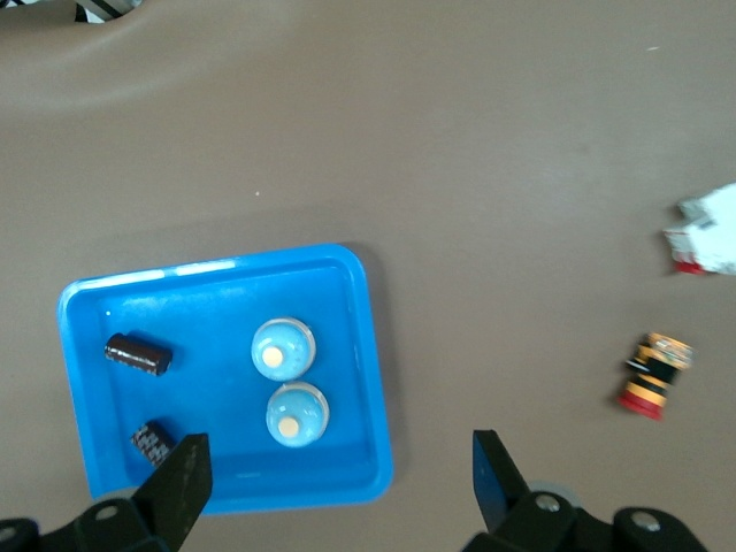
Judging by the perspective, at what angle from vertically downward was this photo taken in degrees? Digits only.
8
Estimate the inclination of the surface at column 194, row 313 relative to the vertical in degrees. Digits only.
89
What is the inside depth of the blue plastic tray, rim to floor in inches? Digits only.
1.3
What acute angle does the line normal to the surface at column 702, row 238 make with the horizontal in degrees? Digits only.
89
